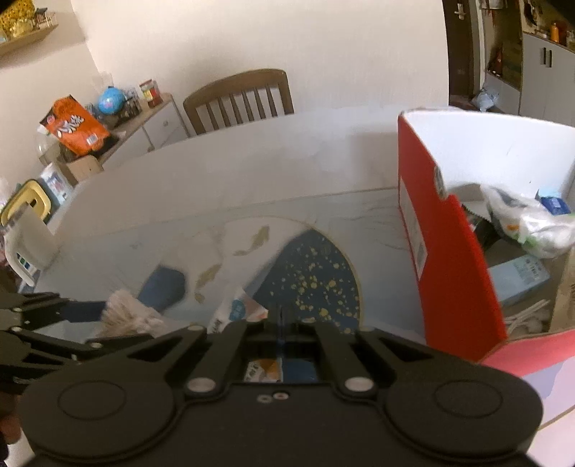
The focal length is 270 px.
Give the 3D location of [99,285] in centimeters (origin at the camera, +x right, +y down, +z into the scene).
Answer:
(-21.1, 3.9, 23.8)

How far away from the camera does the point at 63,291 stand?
23.1 centimetres

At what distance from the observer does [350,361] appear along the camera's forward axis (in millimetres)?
69

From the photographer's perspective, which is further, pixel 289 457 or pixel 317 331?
pixel 317 331

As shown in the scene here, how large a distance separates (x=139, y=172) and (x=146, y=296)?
0.279 meters

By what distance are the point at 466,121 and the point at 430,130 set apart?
0.113ft

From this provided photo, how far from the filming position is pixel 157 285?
235 millimetres

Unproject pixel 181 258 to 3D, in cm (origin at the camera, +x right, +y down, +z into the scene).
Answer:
(-11.2, 1.0, 25.7)

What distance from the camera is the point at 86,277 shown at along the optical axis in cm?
24.5

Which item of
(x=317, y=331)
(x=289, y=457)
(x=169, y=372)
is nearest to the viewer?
(x=289, y=457)

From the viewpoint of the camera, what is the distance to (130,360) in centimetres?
6.1

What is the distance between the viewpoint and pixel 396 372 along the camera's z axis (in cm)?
6.1

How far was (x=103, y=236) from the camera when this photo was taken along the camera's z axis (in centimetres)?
29.0

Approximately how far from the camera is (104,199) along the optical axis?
0.353 m

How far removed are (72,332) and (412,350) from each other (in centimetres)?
30.0

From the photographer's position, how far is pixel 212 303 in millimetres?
223

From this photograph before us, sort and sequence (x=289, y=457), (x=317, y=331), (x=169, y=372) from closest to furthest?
(x=289, y=457) < (x=169, y=372) < (x=317, y=331)

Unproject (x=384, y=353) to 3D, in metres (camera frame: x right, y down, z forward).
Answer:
(0.028, 0.031, 0.071)

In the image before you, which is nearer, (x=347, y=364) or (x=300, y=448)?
(x=300, y=448)

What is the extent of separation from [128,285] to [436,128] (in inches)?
12.59

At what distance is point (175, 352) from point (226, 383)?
21 millimetres

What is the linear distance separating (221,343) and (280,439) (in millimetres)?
45
